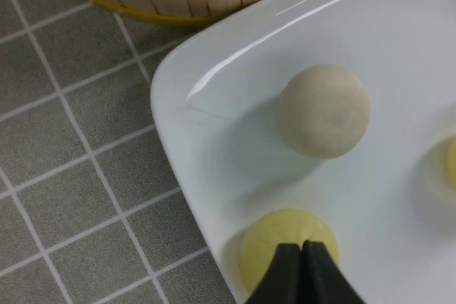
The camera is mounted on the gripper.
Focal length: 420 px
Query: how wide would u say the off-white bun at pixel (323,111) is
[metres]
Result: 0.050 meters
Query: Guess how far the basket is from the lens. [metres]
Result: 0.222 meters
